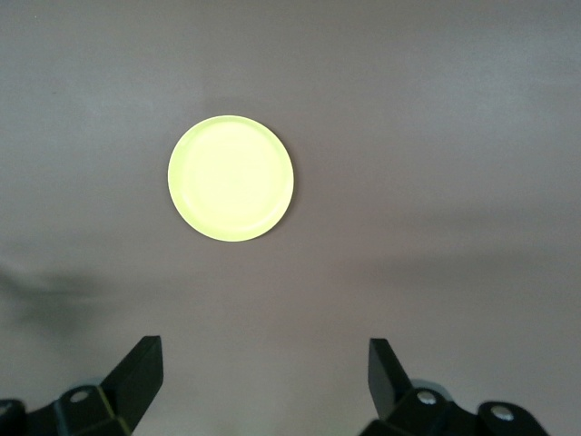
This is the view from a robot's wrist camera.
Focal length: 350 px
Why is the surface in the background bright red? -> The surface isn't red; it is a plain grey.
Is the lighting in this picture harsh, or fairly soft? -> The lighting is fairly soft, with only faint, blurry shadows on the surface.
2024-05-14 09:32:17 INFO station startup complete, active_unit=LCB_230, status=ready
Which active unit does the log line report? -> LCB_230
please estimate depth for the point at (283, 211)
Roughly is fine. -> 53 cm.
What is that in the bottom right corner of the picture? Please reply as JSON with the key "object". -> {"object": "black gripper finger"}
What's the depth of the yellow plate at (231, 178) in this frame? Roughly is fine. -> 52 cm.
